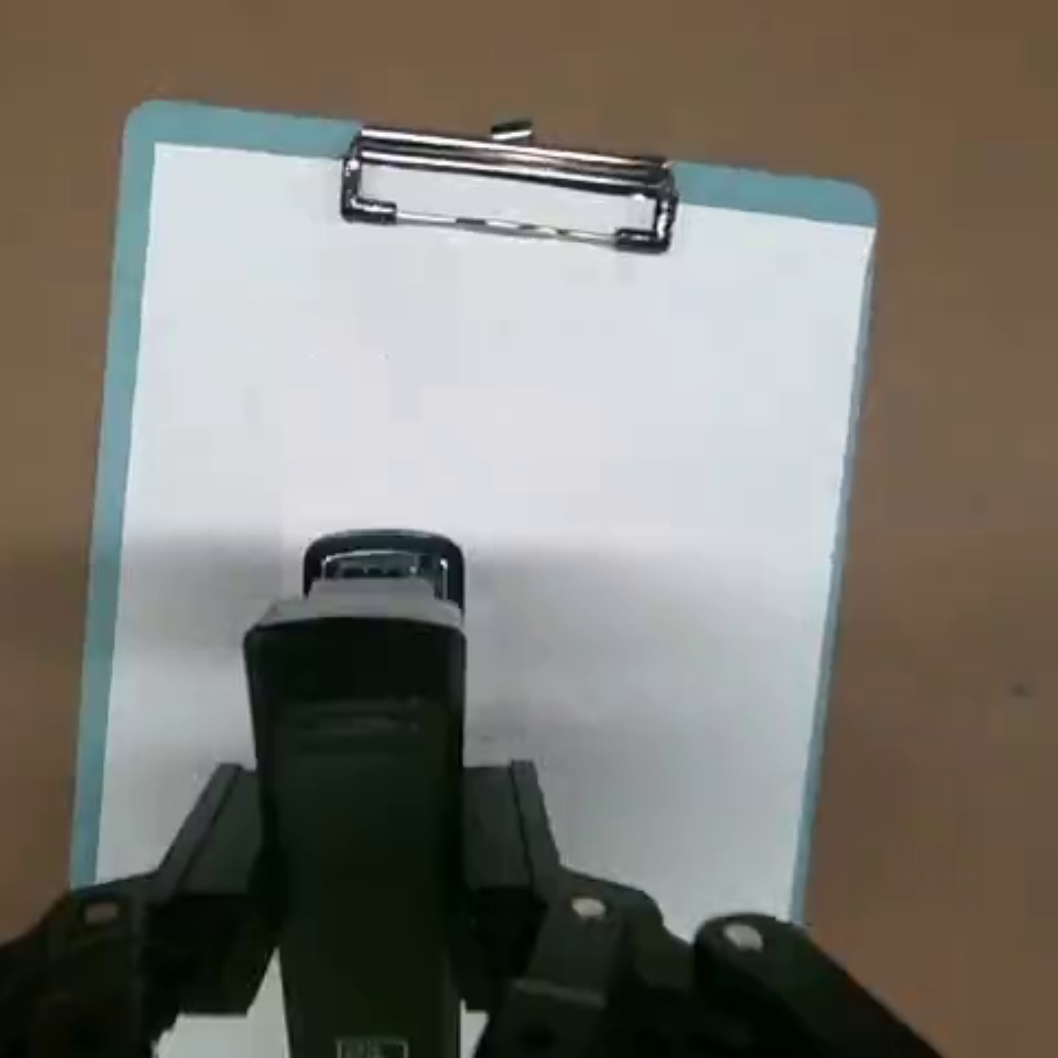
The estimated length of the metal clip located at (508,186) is 3.8 inches.
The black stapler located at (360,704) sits 4.5 inches from the camera.
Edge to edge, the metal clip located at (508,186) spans 1.3 inches.
